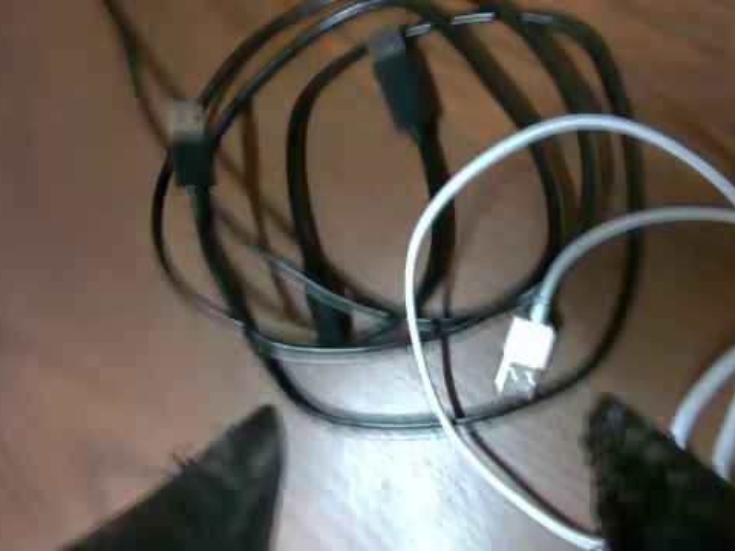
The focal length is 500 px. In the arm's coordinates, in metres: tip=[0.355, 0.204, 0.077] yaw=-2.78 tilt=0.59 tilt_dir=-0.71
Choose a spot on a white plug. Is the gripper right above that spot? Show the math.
White plug: at (530, 339)
Where the gripper would land: (500, 390)
Error right in the image ~ 0.011 m
Error up in the image ~ 0.018 m
Image right, in the arm's axes = (cos(yaw), sin(yaw)) = (cos(-2.78), sin(-2.78)) = (-0.935, -0.354)
Image up, in the arm's axes = (-sin(yaw), cos(yaw)) = (0.354, -0.935)
Move = error right * image right + error up * image up = 0.011 * (-0.935, -0.354) + 0.018 * (0.354, -0.935) = (-0.004, -0.021) m
Target = tip + move = (0.355, 0.204) + (-0.004, -0.021) = (0.351, 0.183) m
Length of the move = sqrt((-0.004)**2 + (-0.021)**2) = 0.021 m
Lined up (within 0.02 m)? 0.021 >= 0.02, so no
